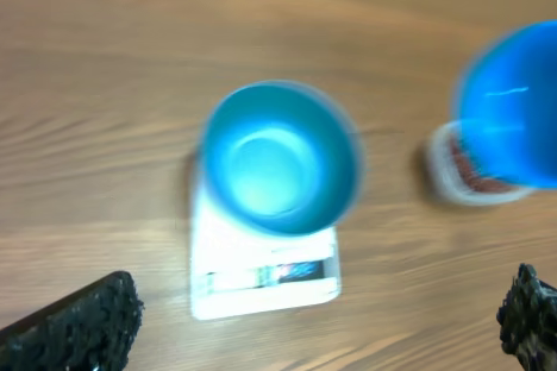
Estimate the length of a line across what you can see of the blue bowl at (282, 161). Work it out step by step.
Physical size ≈ 16.7 cm
Edges: (219, 105), (345, 212)
Size in pixels = √((345 − 219)² + (212 − 105)²) = 165 px
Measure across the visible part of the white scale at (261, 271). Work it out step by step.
Physical size ≈ 16.3 cm
Edges: (191, 250), (337, 250)
Size in pixels = 337 − 191 = 146 px
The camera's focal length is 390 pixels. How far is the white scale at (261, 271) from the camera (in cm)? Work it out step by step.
Distance from the camera = focal length × physical size / size in pixels = 390 × 16.3 / 146 = 43.5 cm
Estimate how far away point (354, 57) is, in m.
0.613
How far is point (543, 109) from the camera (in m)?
0.214
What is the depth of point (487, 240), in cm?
57.7
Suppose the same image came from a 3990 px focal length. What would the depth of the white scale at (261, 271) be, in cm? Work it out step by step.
Distance from the camera = focal length × physical size / size in pixels = 3990 × 16.3 / 146 = 445.5 cm
